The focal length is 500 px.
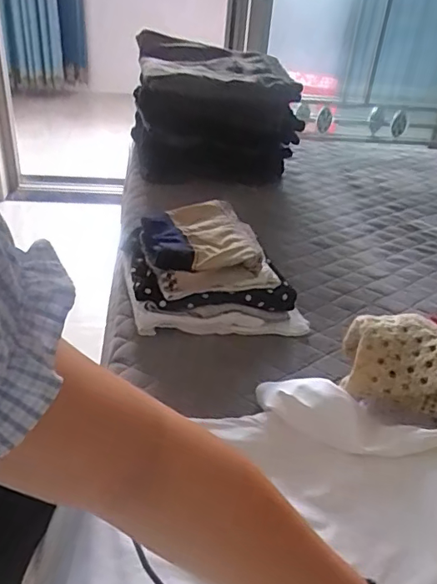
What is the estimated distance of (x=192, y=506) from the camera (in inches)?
11.66

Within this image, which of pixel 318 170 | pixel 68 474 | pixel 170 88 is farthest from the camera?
pixel 318 170

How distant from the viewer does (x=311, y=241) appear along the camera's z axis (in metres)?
0.998

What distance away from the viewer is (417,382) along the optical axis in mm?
544

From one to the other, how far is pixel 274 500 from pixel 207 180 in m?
0.864

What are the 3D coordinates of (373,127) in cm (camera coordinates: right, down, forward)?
(71.2, -75.7, 231.0)

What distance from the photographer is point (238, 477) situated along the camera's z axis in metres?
0.311

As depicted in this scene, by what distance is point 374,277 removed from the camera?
910mm

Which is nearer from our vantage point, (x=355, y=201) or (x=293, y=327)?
(x=293, y=327)

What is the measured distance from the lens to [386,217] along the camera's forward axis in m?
1.122

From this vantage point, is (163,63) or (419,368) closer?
(419,368)

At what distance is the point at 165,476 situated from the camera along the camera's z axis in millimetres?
287

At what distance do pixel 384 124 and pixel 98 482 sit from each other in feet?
7.549

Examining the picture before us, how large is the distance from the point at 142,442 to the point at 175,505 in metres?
0.042

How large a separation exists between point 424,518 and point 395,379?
0.139m

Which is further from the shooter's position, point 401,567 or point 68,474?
point 401,567

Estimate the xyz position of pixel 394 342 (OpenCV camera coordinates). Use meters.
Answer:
(0.196, 0.056, 0.565)

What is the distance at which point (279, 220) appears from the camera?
105.1 centimetres

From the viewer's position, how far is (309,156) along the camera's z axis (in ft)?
4.615

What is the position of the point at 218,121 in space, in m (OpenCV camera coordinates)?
(0.001, -0.367, 1.077)

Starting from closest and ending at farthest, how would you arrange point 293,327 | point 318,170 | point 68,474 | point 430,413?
point 68,474
point 430,413
point 293,327
point 318,170

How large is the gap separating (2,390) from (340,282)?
2.418 ft

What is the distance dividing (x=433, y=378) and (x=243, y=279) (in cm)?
28.8
